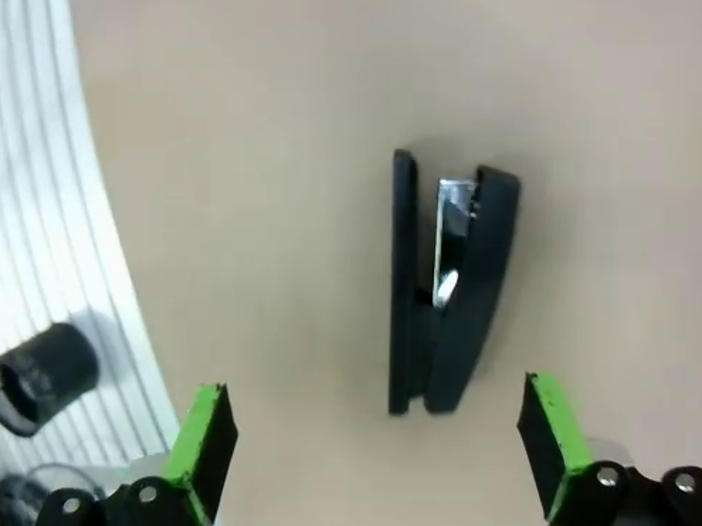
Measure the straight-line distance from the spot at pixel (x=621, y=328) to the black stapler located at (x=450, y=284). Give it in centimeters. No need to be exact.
10 cm.

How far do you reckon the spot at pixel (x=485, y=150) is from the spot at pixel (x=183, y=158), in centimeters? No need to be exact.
15 cm.

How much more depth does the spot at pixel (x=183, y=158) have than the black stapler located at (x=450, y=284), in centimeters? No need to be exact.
4 cm.

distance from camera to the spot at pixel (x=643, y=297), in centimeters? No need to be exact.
23 cm.

